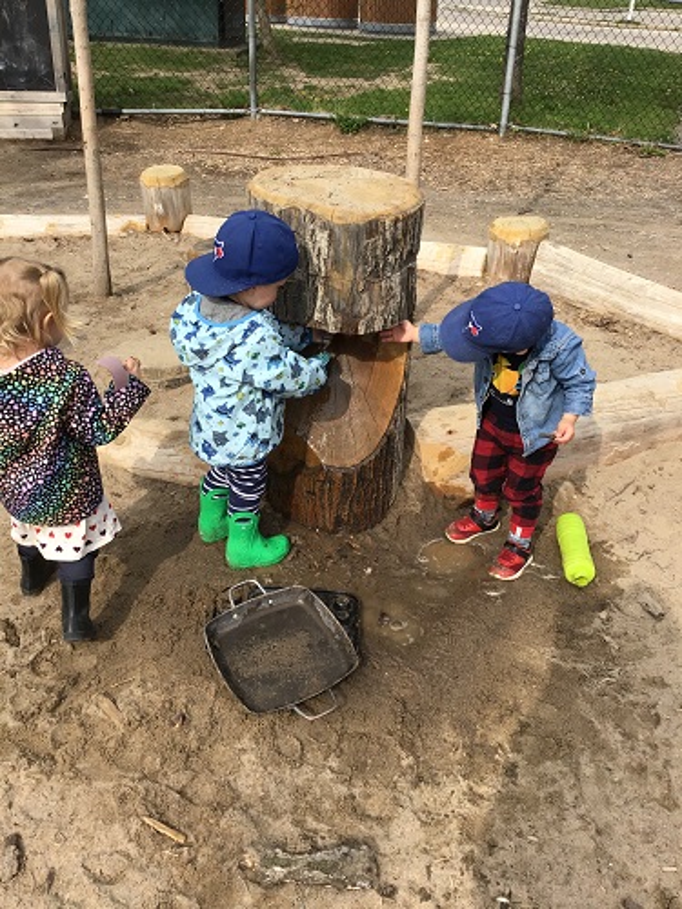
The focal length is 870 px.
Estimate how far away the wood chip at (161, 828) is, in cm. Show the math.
Opposite edges: (141, 816), (188, 843)
Physical size ≈ 13.8 cm
Size in pixels = √((188 - 141)² + (843 - 816)²) = 54 px
Depth = focal length × physical size / size in pixels = 870 × 13.8 / 54 = 222.3 cm
